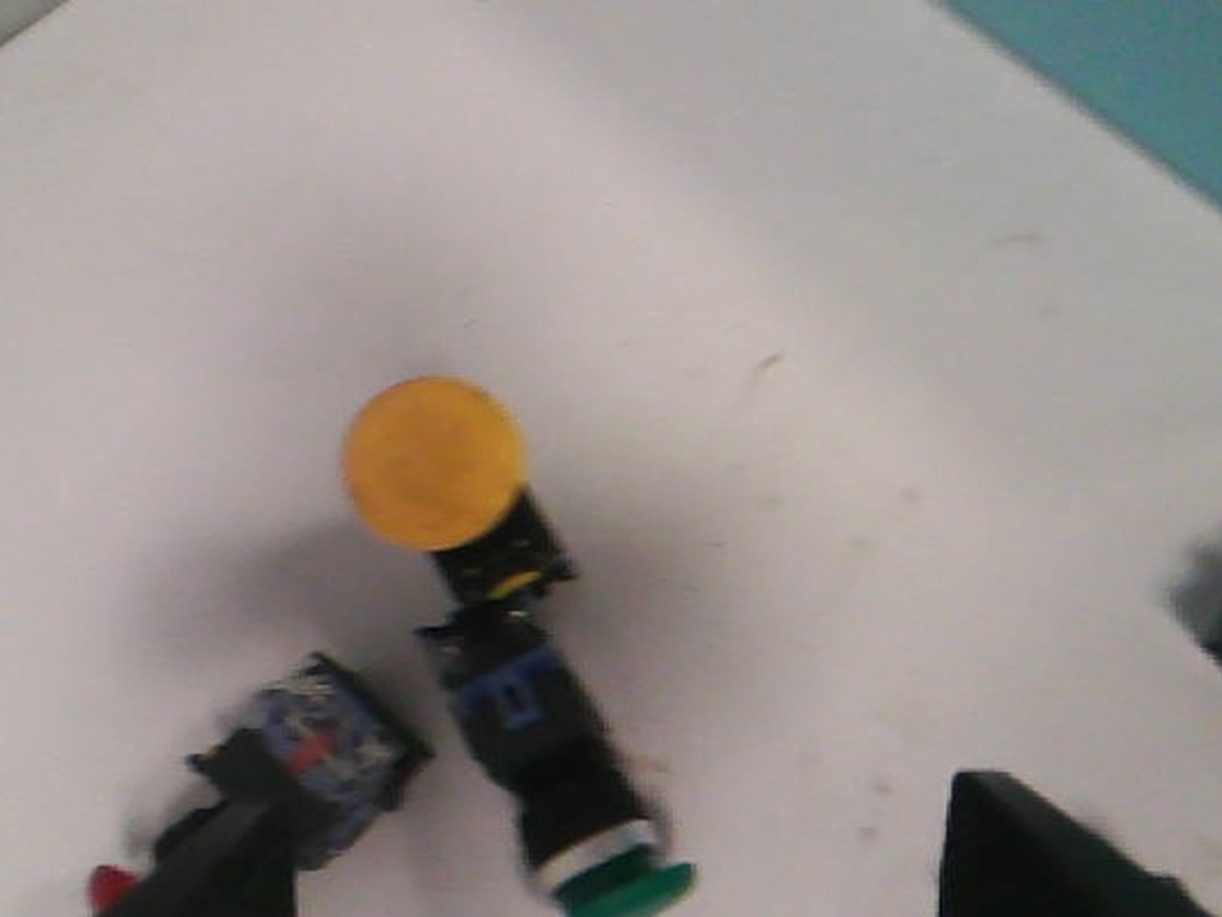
How far into the scene is the yellow button near [435, 449], counting from the camera?
[A] 10.5 centimeters [B] 21.4 centimeters [C] 43.4 centimeters [D] 88.0 centimeters
Answer: B
What's the yellow button near [435, 449]'s width?
[A] 3.4 centimeters [B] 4.9 centimeters
Answer: A
Along the viewing direction, how far away is the green cap near [625, 890]?
[A] 23.2 centimeters [B] 12.8 centimeters
Answer: A
